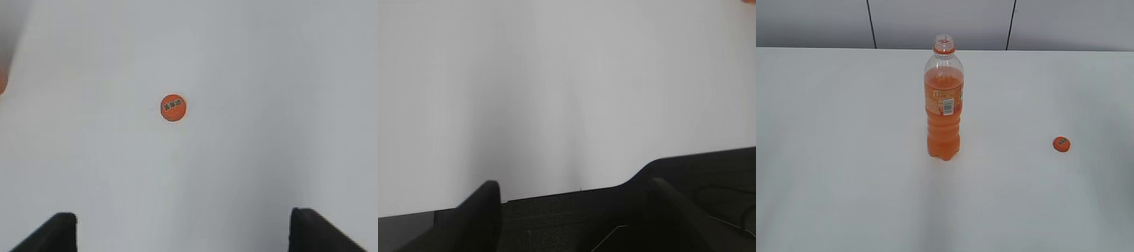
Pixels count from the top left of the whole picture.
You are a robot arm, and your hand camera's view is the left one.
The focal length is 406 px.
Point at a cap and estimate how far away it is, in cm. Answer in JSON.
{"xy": [172, 107], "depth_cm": 45.8}
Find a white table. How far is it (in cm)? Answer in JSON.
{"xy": [296, 98], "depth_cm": 47.6}
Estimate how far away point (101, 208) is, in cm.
43.6
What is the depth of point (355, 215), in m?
0.438
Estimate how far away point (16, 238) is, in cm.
42.6
